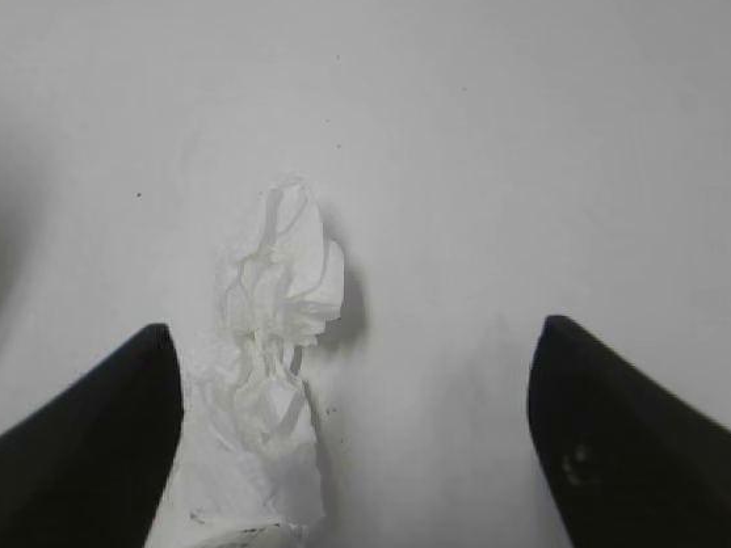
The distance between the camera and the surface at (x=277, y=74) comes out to 22.8 centimeters.
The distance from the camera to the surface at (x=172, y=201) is 21.9 centimeters.
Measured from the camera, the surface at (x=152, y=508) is 11.0 centimeters away.
